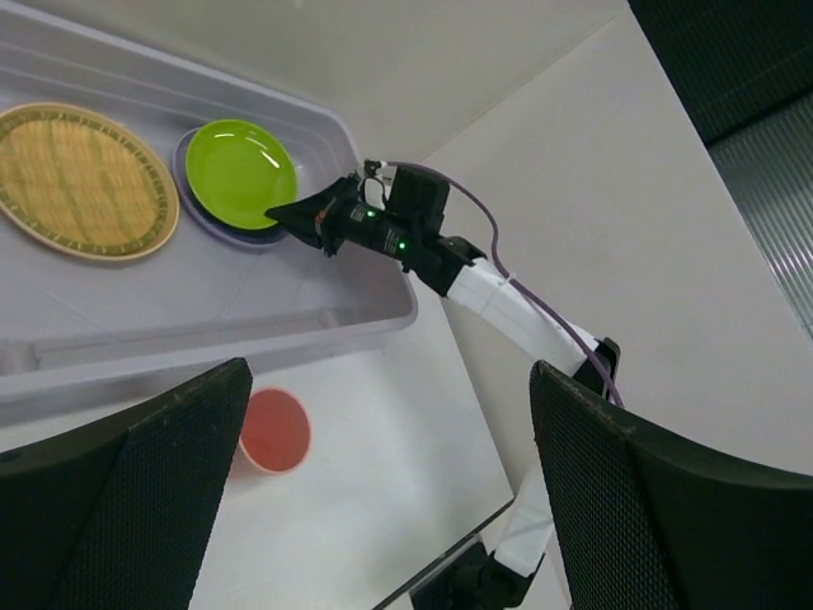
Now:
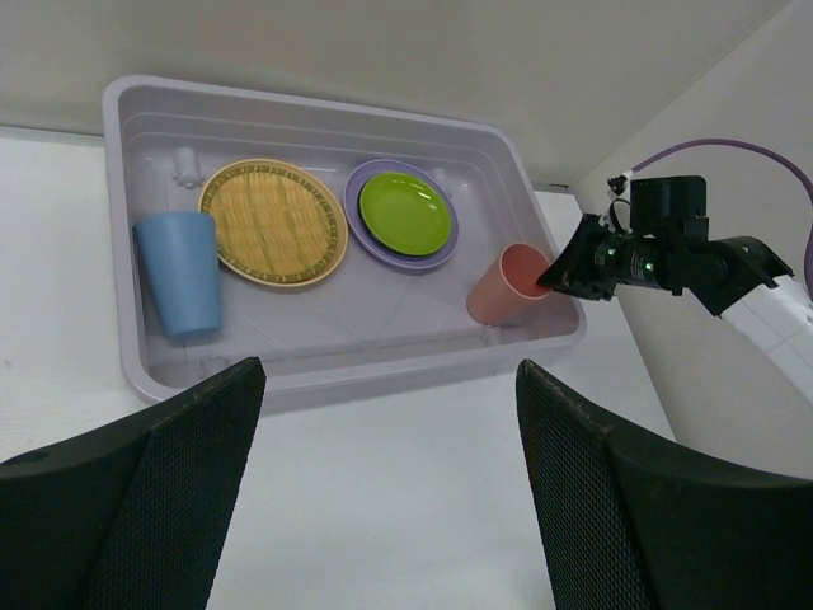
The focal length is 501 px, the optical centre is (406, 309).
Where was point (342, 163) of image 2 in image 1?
[171, 125]
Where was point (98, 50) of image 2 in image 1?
out of view
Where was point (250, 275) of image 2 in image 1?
[59, 243]
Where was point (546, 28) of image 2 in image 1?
[392, 22]
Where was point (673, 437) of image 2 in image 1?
[482, 408]
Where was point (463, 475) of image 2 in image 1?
[308, 457]
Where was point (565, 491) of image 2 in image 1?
on the gripper
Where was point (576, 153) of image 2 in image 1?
[402, 147]
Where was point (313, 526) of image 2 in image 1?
hidden
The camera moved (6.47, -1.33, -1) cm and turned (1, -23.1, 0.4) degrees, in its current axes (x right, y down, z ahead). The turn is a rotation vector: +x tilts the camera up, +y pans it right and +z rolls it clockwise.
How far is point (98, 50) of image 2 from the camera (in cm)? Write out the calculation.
Match in image 1: out of view, so can't triangulate
Estimated depth ~ 55.1 cm
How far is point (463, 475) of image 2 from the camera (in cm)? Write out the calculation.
Match in image 1: (308, 457)
Lens distortion: small
Corrected for the turn = (308, 457) rotated by (-1, 23.1, -0.4) degrees = (514, 467)
Shift in x = 514 - 463 = 51 px
Pixels from centre = 514 - 406 = 108 px
Depth = (focal length * move right - pixels from centre * move ahead) / shift = (501 * 6.47 - 108 * (-1)) / 51 = (3241.47 - (-108)) / 51 = 3349.47 / 51 = 65.7 cm
